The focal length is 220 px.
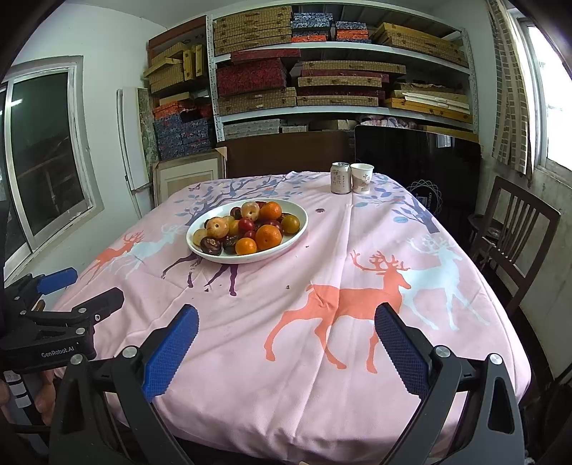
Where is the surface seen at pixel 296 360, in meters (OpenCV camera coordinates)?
(0.010, 0.123, 0.211)

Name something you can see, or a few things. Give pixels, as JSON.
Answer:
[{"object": "white plate", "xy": [299, 229]}, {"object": "wooden chair", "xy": [515, 229]}]

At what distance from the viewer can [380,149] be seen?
117.3 cm

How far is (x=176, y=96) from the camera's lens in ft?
4.319

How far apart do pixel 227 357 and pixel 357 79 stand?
1.493 m

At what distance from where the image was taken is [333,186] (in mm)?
657

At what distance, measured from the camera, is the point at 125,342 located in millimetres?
209

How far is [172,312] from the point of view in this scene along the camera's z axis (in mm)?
287

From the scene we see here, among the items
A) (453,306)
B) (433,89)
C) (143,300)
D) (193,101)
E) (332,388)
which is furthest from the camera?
(193,101)

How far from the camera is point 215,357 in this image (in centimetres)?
21.5

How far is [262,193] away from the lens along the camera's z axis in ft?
2.300

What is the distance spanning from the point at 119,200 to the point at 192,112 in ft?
2.968

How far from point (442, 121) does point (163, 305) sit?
1761 millimetres

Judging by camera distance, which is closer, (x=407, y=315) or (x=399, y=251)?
(x=407, y=315)

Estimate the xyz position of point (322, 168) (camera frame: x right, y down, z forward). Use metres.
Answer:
(0.228, -0.492, 1.366)

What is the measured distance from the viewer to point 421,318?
0.238 metres

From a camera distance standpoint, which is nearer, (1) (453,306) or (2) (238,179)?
(1) (453,306)

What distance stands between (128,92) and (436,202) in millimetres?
2351
